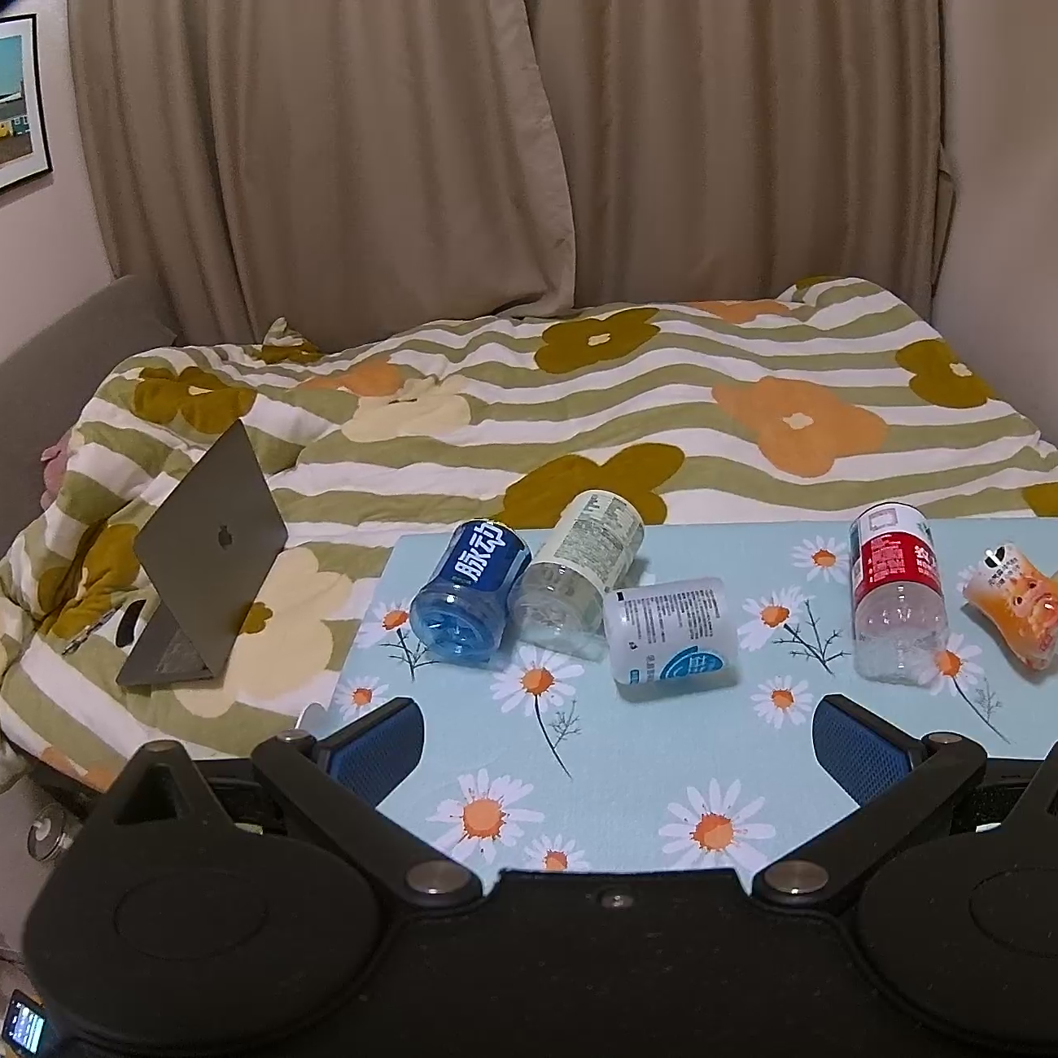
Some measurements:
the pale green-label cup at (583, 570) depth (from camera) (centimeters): 39.0
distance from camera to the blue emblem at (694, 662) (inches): 14.3
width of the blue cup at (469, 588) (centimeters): 5.6
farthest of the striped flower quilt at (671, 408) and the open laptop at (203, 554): striped flower quilt
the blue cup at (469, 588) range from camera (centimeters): 38.5
